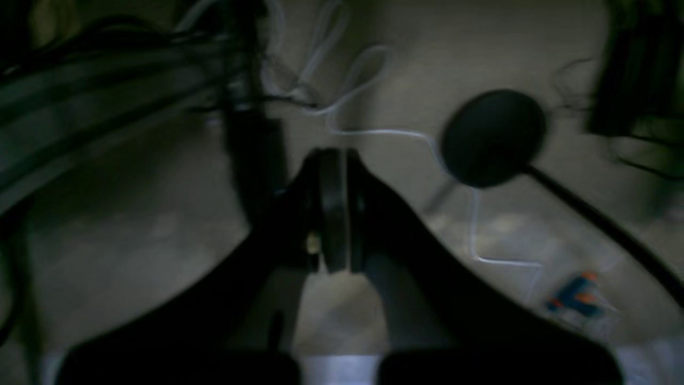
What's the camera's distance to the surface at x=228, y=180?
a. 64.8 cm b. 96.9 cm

a. 64.8 cm

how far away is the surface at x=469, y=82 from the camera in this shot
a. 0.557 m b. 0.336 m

a. 0.557 m

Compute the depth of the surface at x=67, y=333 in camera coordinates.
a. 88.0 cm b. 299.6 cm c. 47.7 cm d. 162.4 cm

a. 88.0 cm

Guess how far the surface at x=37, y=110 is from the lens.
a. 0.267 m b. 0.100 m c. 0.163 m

c. 0.163 m

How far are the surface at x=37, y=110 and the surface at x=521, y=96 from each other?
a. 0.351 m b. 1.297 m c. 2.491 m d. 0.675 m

d. 0.675 m

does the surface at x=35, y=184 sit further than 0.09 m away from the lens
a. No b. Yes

b. Yes

